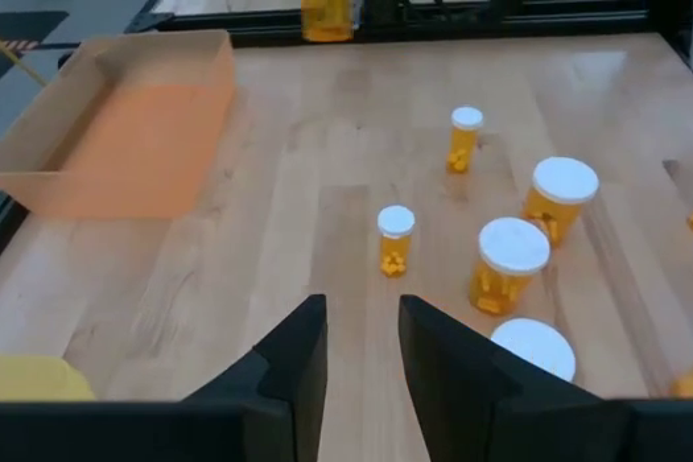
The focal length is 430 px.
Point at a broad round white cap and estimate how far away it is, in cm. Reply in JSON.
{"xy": [566, 184], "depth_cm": 31.3}
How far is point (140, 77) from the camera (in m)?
0.554
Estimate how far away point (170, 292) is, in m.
0.361
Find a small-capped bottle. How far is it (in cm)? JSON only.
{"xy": [396, 218], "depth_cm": 31.1}
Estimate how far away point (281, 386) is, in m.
0.063
